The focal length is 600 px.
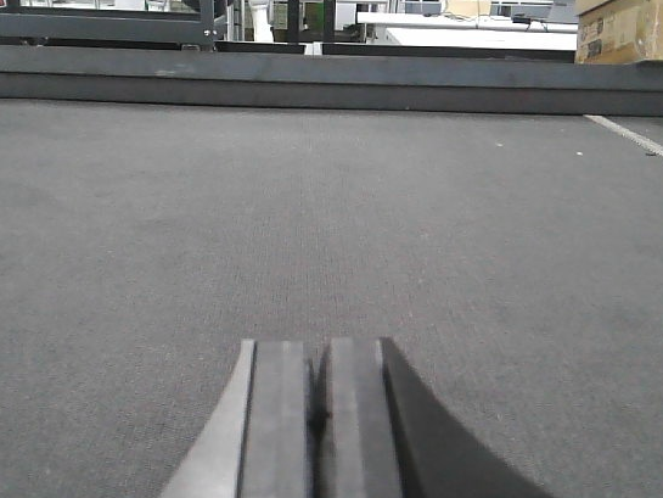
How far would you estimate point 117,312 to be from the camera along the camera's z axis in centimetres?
39.5

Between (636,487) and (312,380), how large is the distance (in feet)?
0.81

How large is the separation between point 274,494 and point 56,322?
1.140ft

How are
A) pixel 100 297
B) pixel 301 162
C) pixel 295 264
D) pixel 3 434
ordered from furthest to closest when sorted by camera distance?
pixel 301 162 → pixel 295 264 → pixel 100 297 → pixel 3 434

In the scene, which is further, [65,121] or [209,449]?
[65,121]

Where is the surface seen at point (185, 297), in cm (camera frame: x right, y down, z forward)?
(-10.1, 3.4, 41.7)

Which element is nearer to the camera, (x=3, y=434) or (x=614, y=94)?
(x=3, y=434)

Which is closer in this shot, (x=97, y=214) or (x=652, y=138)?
(x=97, y=214)

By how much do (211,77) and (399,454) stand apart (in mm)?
881

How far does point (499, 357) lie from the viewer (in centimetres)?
37.1

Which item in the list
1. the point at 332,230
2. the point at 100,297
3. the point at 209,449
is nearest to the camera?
the point at 209,449

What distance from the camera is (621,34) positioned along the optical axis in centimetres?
95.2

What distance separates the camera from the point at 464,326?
39.9cm

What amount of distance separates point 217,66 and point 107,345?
0.63 meters

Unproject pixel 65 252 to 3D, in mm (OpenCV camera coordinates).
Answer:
(-210, 3, 469)

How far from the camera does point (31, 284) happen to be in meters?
0.42

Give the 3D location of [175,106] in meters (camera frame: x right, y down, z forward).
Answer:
(-0.239, -0.220, 0.907)

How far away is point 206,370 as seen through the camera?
345mm

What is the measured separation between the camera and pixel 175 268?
45.4 cm

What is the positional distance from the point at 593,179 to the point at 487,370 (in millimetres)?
404

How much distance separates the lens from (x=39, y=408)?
12.24 inches

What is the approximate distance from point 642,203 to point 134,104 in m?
0.71

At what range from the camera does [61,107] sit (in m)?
0.87
